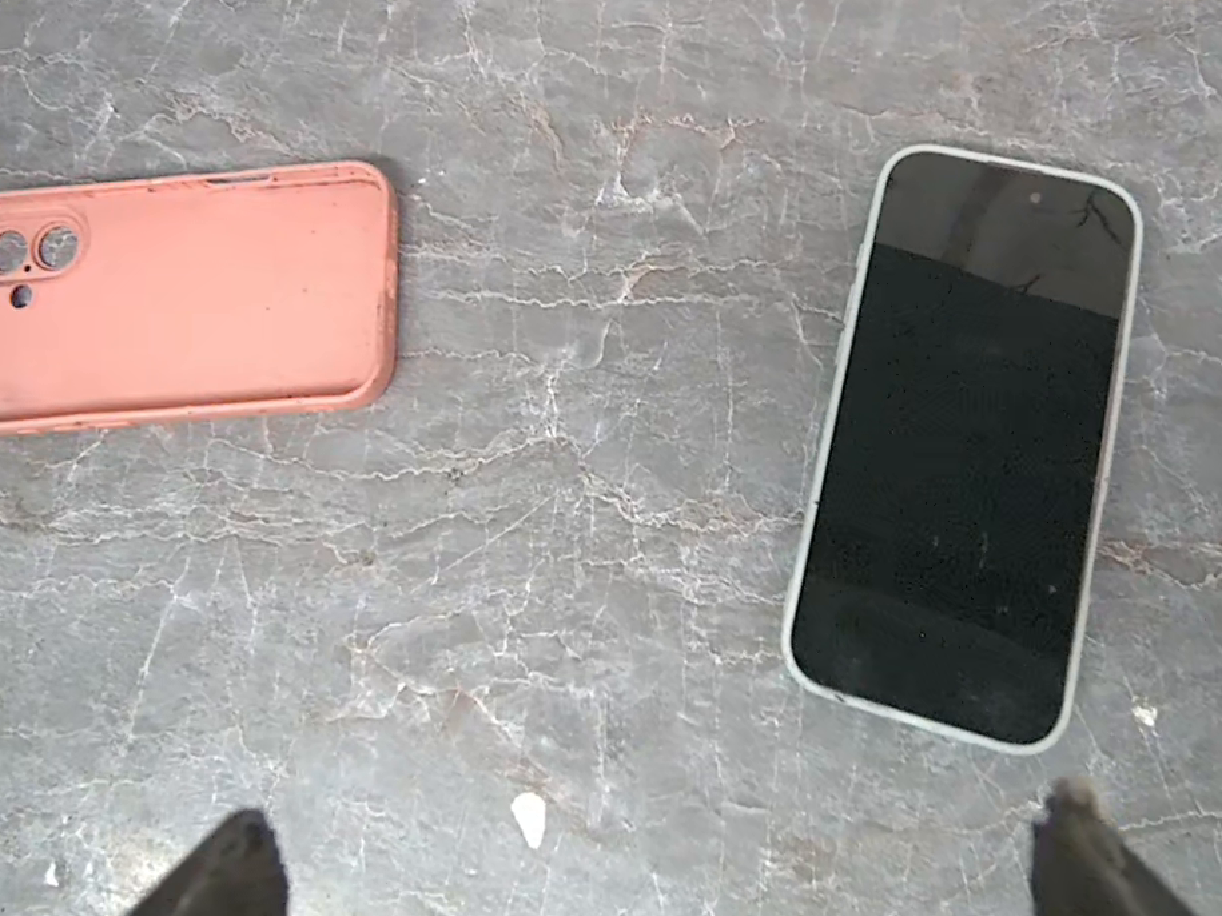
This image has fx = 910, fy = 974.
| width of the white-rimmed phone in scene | 0.073 m |
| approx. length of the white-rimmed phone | 0.150 m |
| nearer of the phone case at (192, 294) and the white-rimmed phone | The white-rimmed phone |
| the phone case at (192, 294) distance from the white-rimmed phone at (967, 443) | 0.241 m |
